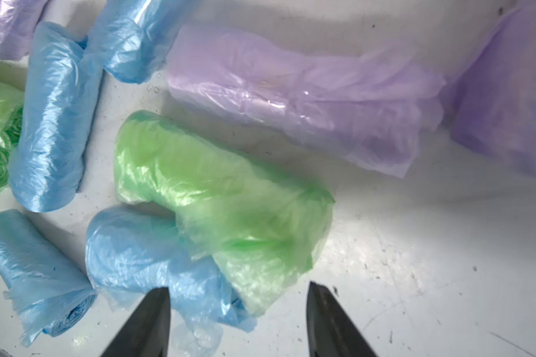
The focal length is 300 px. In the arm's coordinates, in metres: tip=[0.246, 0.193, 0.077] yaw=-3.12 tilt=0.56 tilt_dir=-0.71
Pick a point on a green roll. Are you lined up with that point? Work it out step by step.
Green roll: pixel (223, 209)
Where the gripper would land: (261, 271)
Gap right in the picture ≈ -0.017 m
Gap up in the picture ≈ 0.020 m
Picture right, in the arm's axes = (cos(yaw), sin(yaw)) = (cos(-3.12), sin(-3.12)) = (-1.000, -0.022)
Picture up, in the arm's axes = (-sin(yaw), cos(yaw)) = (0.022, -1.000)
Move = gap right × picture right + gap up × picture up = -0.017 × (-1.000, -0.022) + 0.020 × (0.022, -1.000) = (0.017, -0.020) m
New position = tip + move = (0.246, 0.193) + (0.017, -0.020) = (0.263, 0.173) m
Distance to move = √(0.017² + (-0.020)²) = 0.026 m
Lined up (within 0.02 m)? 0.026 ≥ 0.02, so no
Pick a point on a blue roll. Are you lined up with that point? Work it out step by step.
Blue roll: pixel (145, 260)
Where the gripper would land: (261, 271)
Gap right in the picture ≈ -0.065 m
Gap up in the picture ≈ -0.014 m (measured in the arm's xy plane; from this camera angle, the point appears above the landing spot)
Picture right, in the arm's axes = (cos(yaw), sin(yaw)) = (cos(-3.12), sin(-3.12)) = (-1.000, -0.022)
Picture up, in the arm's axes = (-sin(yaw), cos(yaw)) = (0.022, -1.000)
Move = gap right × picture right + gap up × picture up = -0.065 × (-1.000, -0.022) + (-0.014) × (0.022, -1.000) = (0.065, 0.015) m
New position = tip + move = (0.246, 0.193) + (0.065, 0.015) = (0.311, 0.208) m
Distance to move = √(0.065² + 0.015²) = 0.067 m
Lined up (within 0.02 m)? 0.067 ≥ 0.02, so no
